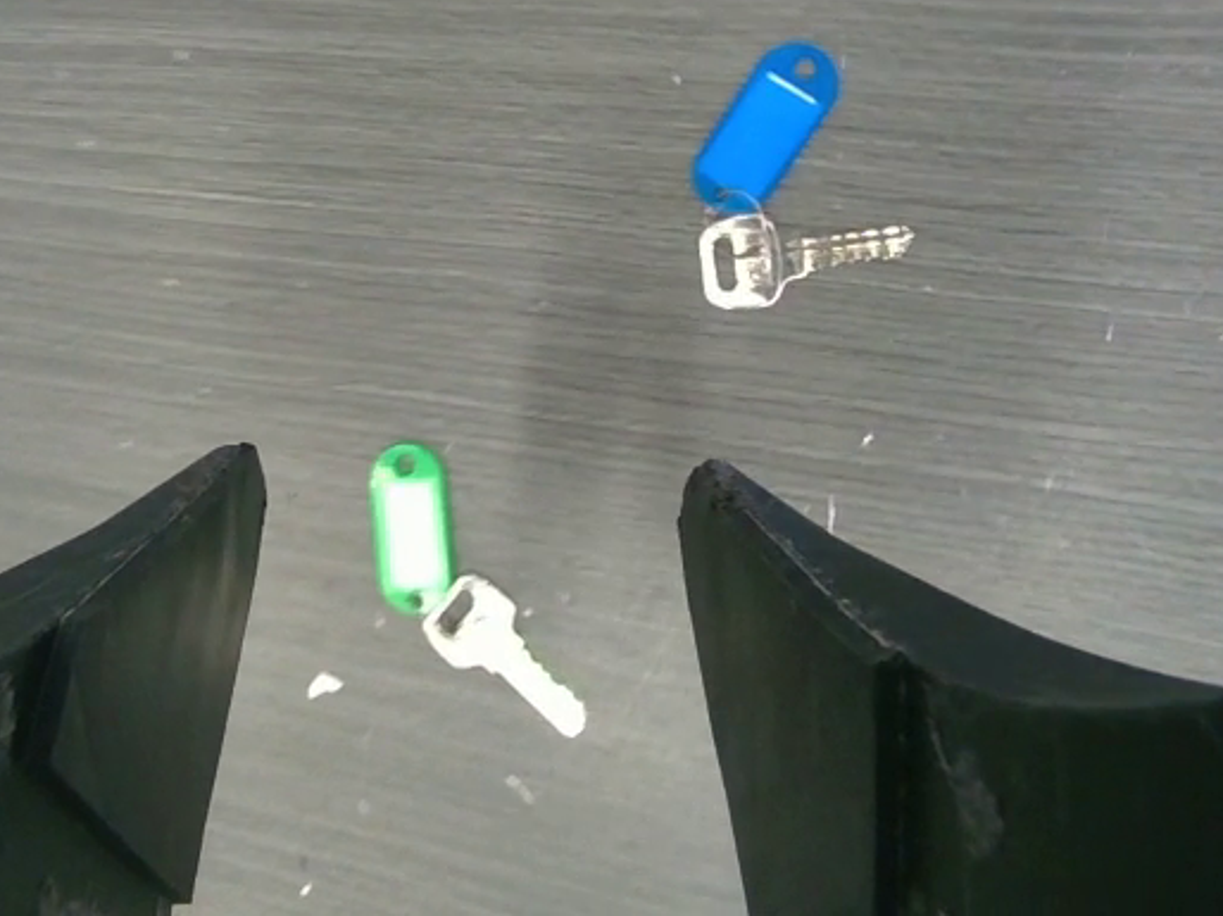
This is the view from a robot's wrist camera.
If a tool must reach the green-tagged key near <412, 488> from the side facing the blue-tagged key near <784, 105>, is that left or right, from the camera's view? right
Should someone behind the camera, looking the same way, grab the green-tagged key near <412, 488> with their left or right hand if they want to reach across their body? right
